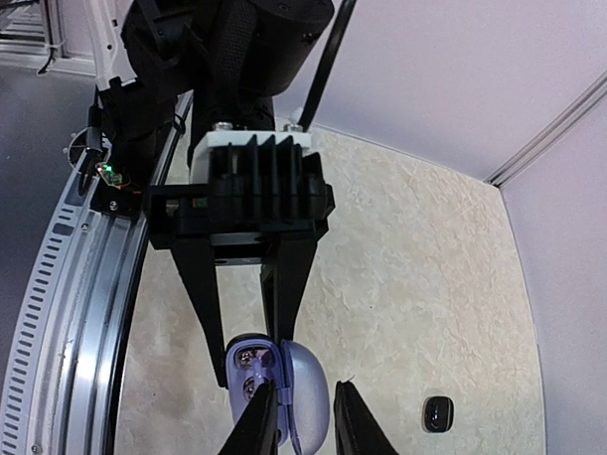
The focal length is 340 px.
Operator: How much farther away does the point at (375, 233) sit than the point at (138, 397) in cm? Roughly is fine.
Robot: The camera's distance to the point at (375, 233) is greater than its distance to the point at (138, 397) by 22 centimeters.
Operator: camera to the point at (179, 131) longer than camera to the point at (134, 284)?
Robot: yes
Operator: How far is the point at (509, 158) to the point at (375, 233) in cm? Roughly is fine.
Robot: Going straight from the point at (509, 158) to the point at (375, 233) covers 46 centimeters.
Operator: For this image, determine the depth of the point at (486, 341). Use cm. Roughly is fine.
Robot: The distance from the camera to the point at (486, 341) comes out to 50 centimeters.
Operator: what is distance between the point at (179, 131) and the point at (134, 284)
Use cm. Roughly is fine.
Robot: The segment joining the point at (179, 131) and the point at (134, 284) has a length of 24 centimeters.
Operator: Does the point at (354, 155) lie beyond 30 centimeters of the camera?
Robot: yes
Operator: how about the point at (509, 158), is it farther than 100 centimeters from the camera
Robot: no
